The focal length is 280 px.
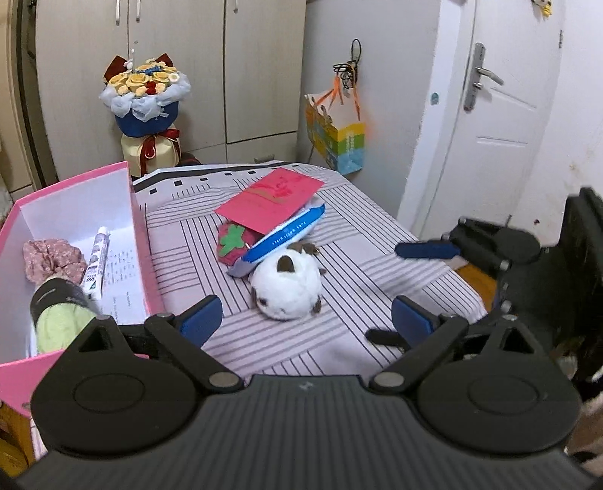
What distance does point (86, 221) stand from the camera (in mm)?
339

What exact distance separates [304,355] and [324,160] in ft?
3.022

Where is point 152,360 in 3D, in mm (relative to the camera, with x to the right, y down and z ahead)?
(-40, 34, 61)

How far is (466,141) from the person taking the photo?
0.785 m

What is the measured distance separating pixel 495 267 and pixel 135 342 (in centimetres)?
23.0

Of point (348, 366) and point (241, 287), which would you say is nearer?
point (348, 366)

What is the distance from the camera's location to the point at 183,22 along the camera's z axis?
70.8 centimetres

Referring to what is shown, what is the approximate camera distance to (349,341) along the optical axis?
11.30 inches

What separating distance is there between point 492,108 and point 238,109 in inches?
38.27

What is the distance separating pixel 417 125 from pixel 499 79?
0.349 meters

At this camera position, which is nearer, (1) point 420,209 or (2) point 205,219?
(2) point 205,219

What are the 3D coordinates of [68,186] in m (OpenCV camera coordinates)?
(-0.339, -0.066, 0.295)

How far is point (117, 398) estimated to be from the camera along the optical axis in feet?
0.143

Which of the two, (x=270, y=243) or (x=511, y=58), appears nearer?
(x=270, y=243)

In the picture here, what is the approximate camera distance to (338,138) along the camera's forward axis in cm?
81.7

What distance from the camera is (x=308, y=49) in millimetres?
1055

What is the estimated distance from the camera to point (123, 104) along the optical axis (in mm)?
564

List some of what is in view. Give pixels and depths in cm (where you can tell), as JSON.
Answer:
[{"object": "strawberry plush", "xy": [234, 245], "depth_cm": 35.1}, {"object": "packet", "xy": [286, 235], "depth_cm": 31.6}, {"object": "green yarn ball", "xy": [62, 320]}, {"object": "tube", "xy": [97, 264], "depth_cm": 30.8}, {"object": "white plush", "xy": [286, 290], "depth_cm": 26.9}, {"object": "table", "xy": [339, 339], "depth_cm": 28.8}]
